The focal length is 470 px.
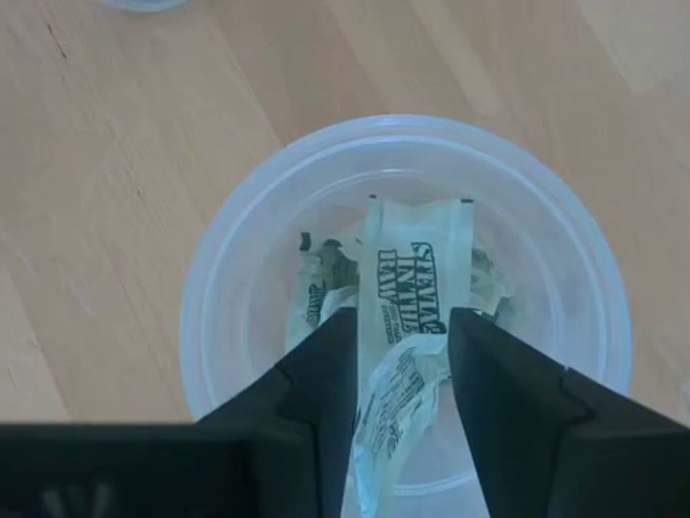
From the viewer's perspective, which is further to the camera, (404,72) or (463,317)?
(404,72)

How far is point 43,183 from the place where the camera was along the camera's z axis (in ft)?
0.728

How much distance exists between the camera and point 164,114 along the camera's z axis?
0.219 meters

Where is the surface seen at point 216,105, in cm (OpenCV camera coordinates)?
(-5.9, -7.1, 21.6)

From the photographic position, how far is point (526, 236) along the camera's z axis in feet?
0.420

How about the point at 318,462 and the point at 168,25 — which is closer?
the point at 318,462

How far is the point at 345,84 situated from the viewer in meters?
0.210

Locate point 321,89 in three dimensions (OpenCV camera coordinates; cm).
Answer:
(-1.1, -7.6, 21.1)

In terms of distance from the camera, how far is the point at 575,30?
0.655 ft

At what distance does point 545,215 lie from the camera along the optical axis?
116 mm

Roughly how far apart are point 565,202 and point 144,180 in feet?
0.594

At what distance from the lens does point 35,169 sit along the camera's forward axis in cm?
22.3

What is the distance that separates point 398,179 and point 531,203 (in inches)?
1.46

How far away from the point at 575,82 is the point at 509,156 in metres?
0.112

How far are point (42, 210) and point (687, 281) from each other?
0.936 feet

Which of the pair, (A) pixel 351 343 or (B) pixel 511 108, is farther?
(B) pixel 511 108

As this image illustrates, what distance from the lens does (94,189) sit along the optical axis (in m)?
0.219

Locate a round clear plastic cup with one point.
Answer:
[407, 294]
